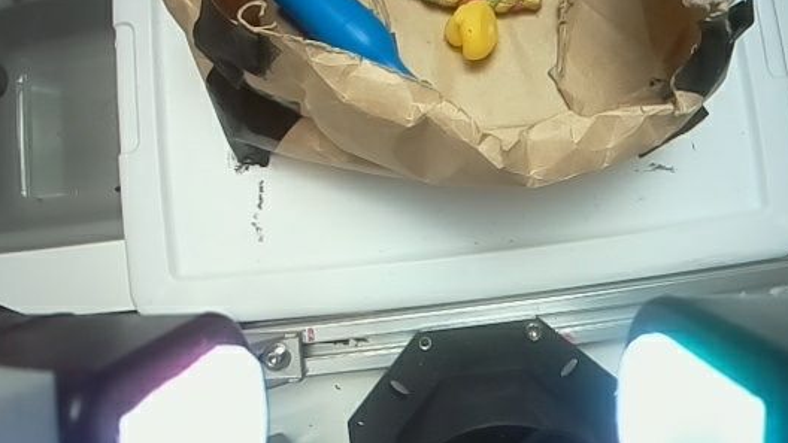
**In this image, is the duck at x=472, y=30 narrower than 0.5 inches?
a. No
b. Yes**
a.

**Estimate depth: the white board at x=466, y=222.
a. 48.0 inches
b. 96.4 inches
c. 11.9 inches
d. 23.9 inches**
c.

